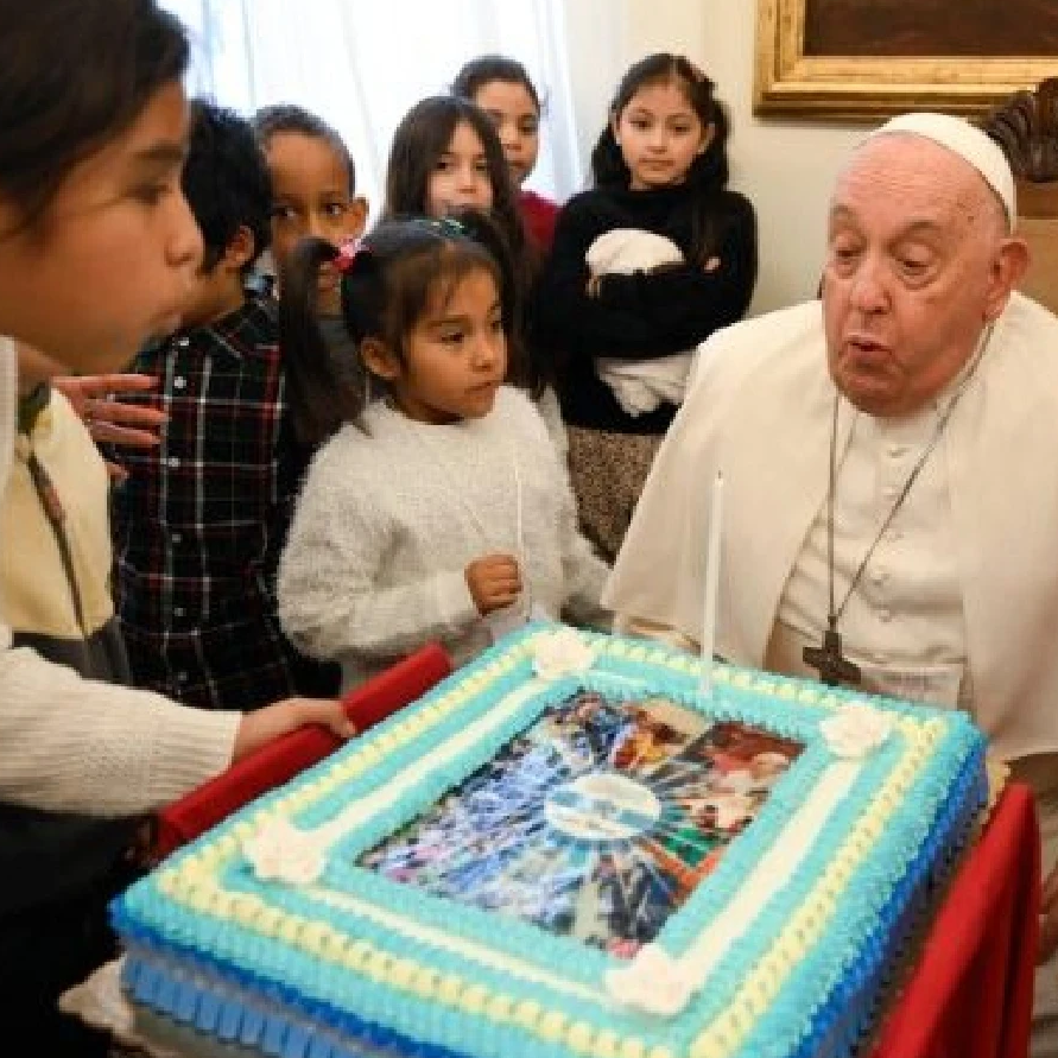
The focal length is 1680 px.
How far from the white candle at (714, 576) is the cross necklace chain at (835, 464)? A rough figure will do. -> 0.6 m
